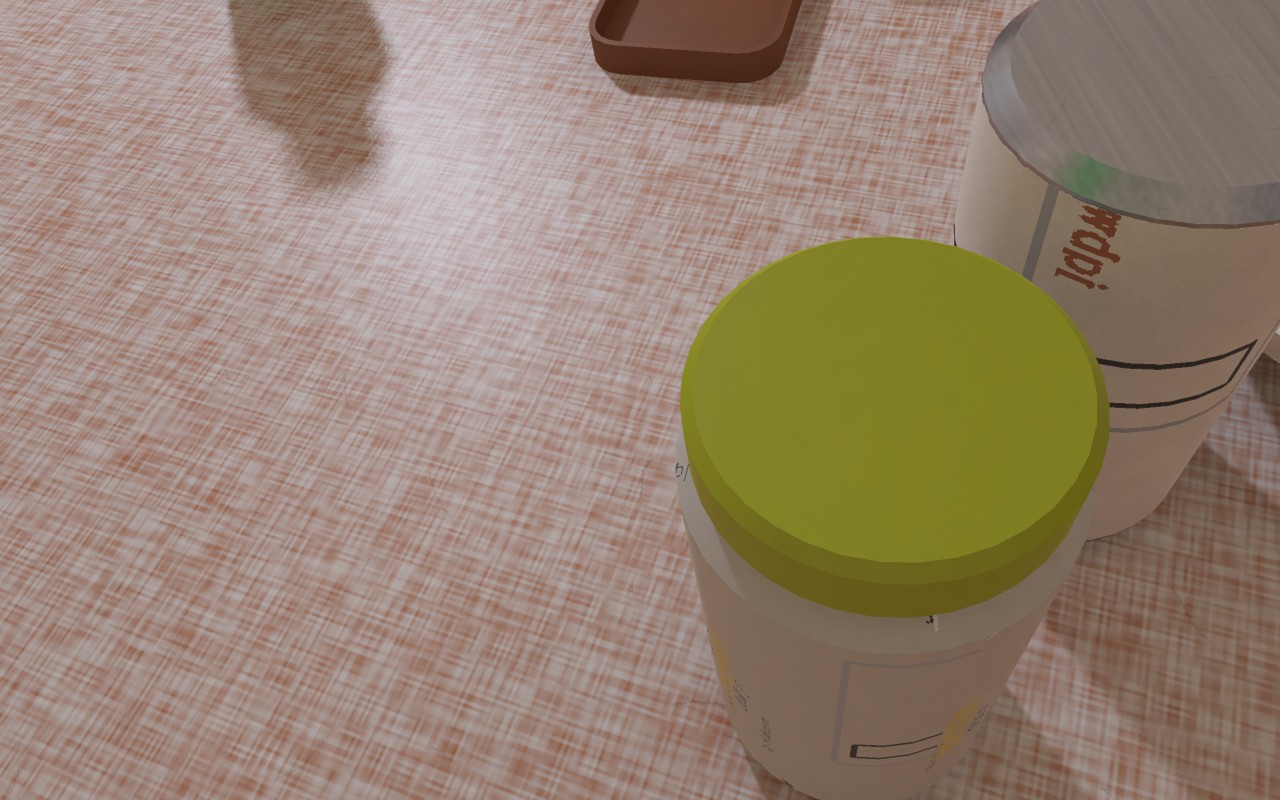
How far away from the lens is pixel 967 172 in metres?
0.188

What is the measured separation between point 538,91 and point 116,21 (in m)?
0.220

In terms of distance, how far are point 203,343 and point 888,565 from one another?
0.276 meters

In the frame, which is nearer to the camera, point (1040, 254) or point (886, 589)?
point (886, 589)

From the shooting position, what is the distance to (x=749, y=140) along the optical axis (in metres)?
0.344

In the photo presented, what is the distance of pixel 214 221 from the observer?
1.177 ft

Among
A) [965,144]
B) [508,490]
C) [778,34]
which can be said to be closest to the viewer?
[508,490]

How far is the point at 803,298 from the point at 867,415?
0.022 metres

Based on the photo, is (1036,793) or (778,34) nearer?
(1036,793)

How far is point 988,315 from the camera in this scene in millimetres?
135

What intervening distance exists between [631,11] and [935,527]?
325mm

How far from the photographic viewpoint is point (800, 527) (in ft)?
0.398

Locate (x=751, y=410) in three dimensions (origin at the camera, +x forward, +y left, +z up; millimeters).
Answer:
(132, -15, -1)

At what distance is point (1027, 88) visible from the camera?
6.50 inches

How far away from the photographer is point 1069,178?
0.514ft

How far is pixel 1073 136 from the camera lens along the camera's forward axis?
0.158 m

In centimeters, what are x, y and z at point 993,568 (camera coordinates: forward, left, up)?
(11.7, -4.3, -2.0)
